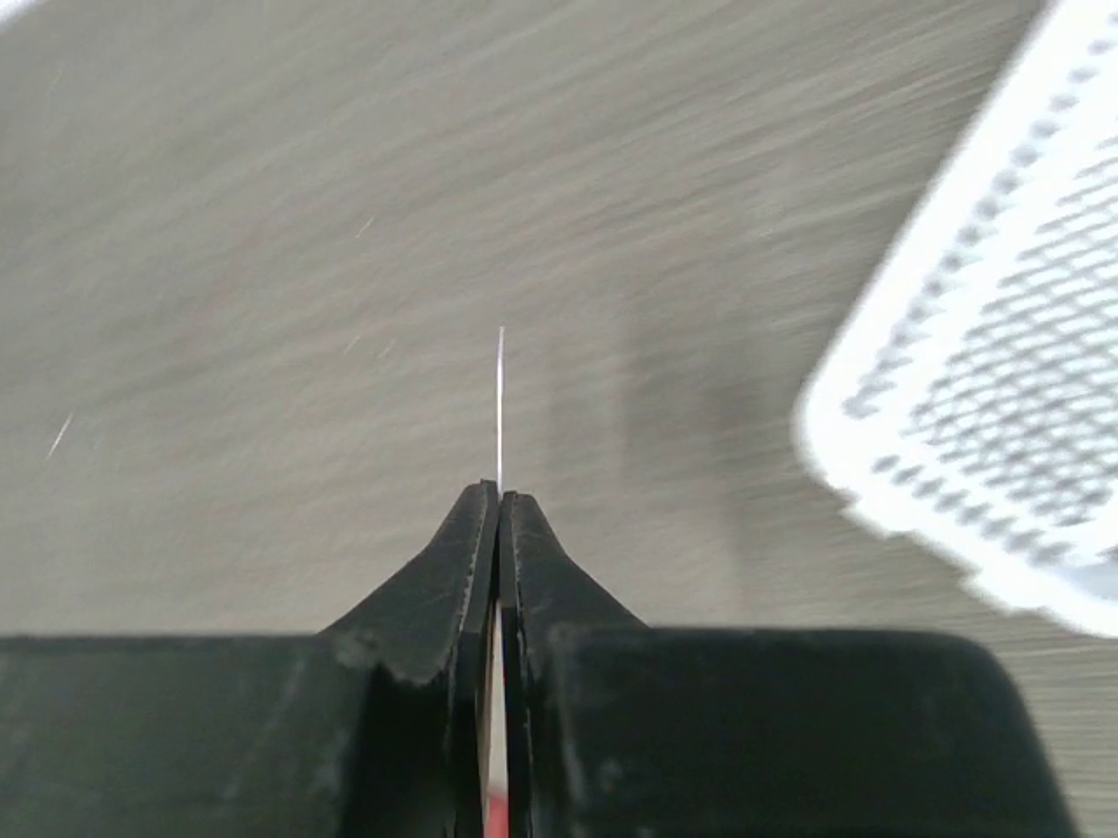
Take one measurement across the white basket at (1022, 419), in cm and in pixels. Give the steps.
Real size ≈ 15.7 cm
Opposite edges: (1021, 51), (1021, 608)
Size in the image = 608 - 51 = 557 px
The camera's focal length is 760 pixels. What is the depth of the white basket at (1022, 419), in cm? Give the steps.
Depth = focal length × real size / size in the image = 760 × 15.7 / 557 = 21.4 cm
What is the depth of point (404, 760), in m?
0.049
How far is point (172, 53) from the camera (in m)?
0.458
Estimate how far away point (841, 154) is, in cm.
27.0
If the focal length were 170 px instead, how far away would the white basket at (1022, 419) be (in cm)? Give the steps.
Depth = focal length × real size / size in the image = 170 × 15.7 / 557 = 4.8 cm
